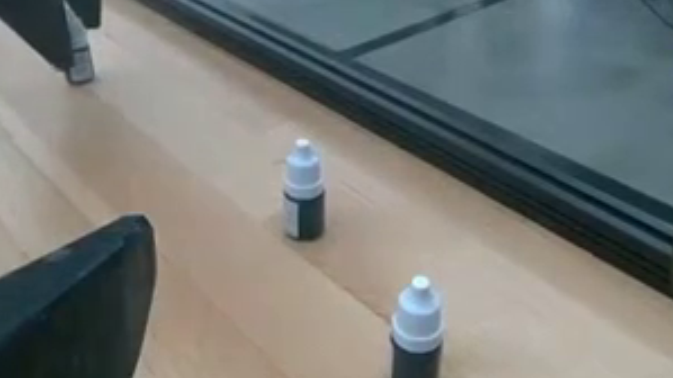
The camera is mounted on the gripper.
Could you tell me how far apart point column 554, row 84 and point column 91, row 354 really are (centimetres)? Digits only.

192.2

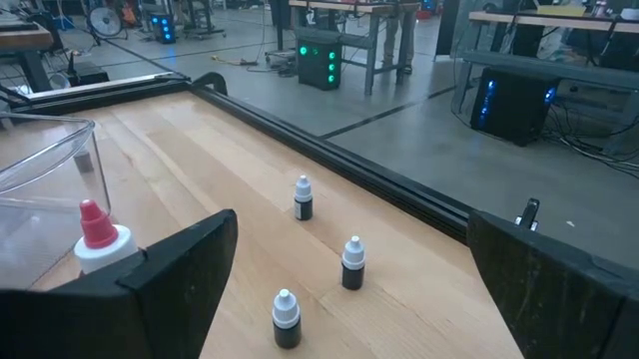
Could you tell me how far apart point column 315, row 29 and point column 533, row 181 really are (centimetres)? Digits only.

201.6

